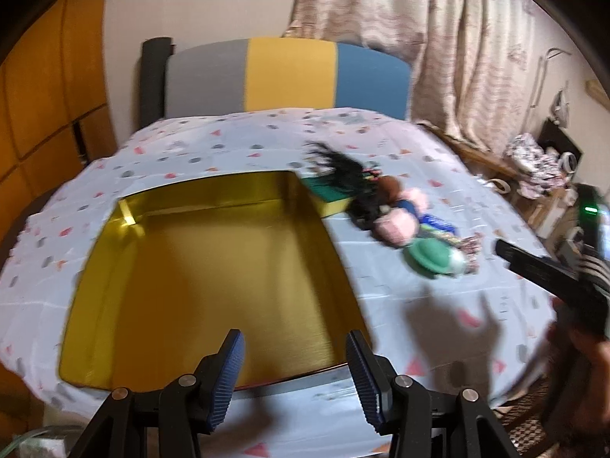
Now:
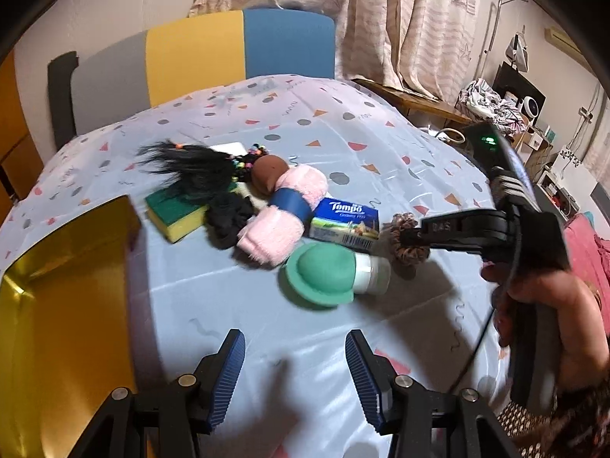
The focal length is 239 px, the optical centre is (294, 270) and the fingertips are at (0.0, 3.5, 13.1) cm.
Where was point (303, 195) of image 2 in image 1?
[417, 206]
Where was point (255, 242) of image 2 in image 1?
[397, 227]
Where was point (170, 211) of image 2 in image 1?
[327, 193]
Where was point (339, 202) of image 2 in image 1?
[434, 217]
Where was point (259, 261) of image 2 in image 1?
[392, 241]
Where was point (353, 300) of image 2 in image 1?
[446, 276]
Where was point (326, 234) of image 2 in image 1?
[428, 236]
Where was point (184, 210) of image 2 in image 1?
[338, 195]
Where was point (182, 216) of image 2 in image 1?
[338, 200]
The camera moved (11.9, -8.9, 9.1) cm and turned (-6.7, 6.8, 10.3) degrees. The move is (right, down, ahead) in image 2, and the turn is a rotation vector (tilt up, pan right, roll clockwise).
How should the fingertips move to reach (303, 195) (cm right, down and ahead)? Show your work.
Same point in image 1: (417, 206)
Lens distortion: too large to triangulate
Depth by eye: about 24.0 cm
Right of the camera: about 0.9 cm
Down from the camera: about -7.8 cm
From the fingertips = (right, down, depth) - fingertips = (0.9, -7.8, 24.0) - (0.0, 3.5, 13.1) = (0.9, -11.3, 10.9) cm
Would closing now pinch that exact spot? no
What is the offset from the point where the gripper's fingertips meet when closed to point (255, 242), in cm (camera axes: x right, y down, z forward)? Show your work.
Same point in image 1: (397, 227)
Lens distortion: too large to triangulate
Depth by eye: about 21.1 cm
Right of the camera = (x - centre x) * depth / focal length = (255 - 294) * 21.1 / 239 = -3.4 cm
Down from the camera = (y - centre y) * depth / focal length = (242 - 270) * 21.1 / 239 = -2.5 cm
From the fingertips = (right, down, depth) - fingertips = (-3.4, -2.5, 21.1) - (0.0, 3.5, 13.1) = (-3.4, -6.0, 8.0) cm
Would closing now pinch that exact spot? no
